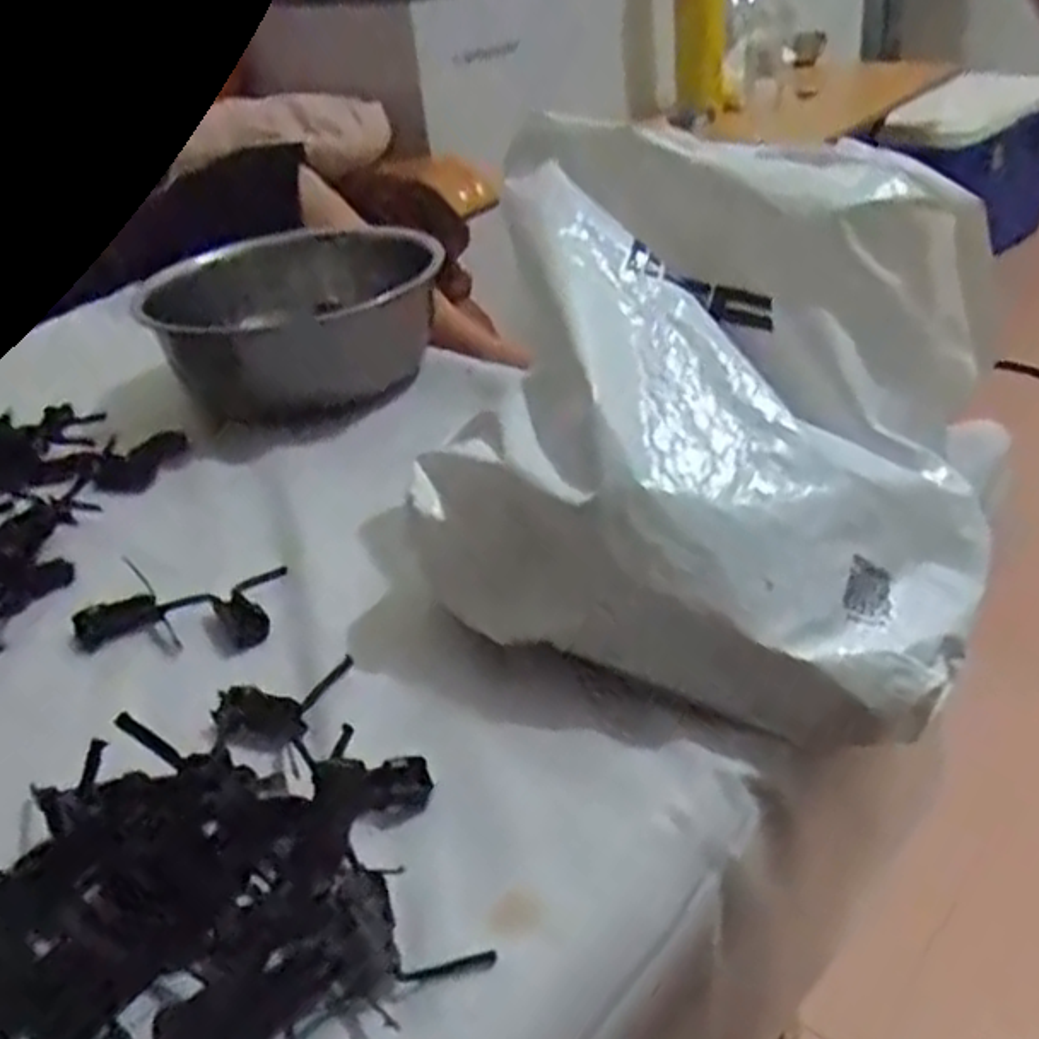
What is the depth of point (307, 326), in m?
0.83
